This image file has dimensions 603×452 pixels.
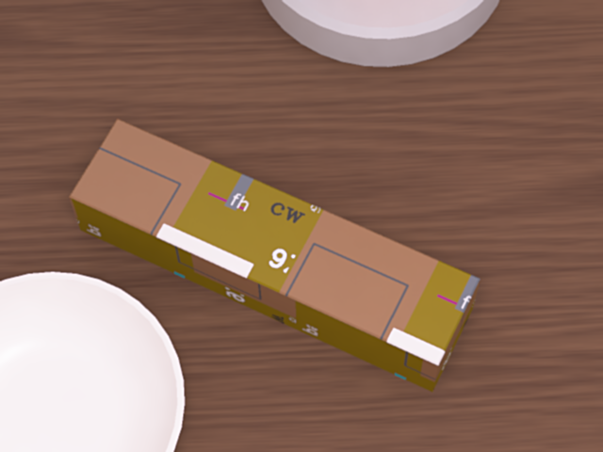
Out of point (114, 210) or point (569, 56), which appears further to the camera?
point (569, 56)

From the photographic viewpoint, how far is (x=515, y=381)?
718 mm

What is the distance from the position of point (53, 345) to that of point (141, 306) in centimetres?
5.1

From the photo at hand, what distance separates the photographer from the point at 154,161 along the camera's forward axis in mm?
725

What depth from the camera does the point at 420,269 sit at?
2.296 feet

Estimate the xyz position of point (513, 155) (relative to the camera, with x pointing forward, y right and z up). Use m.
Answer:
(0.769, 0.107, 0.035)

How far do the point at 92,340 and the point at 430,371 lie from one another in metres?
0.16

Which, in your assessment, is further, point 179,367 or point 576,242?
point 576,242

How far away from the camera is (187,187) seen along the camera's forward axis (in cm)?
71.9

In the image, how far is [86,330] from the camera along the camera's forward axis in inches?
28.42

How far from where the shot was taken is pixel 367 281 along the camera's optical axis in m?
0.70

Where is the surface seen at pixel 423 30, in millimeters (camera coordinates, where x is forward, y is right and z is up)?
(763, 61, 98)

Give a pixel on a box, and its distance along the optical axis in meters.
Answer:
(275, 253), 0.704 meters

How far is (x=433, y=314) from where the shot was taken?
691mm

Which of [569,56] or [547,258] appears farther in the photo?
[569,56]

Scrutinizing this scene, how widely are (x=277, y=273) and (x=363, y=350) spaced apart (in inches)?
2.17

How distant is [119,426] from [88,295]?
0.06 meters

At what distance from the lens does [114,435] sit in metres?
0.71
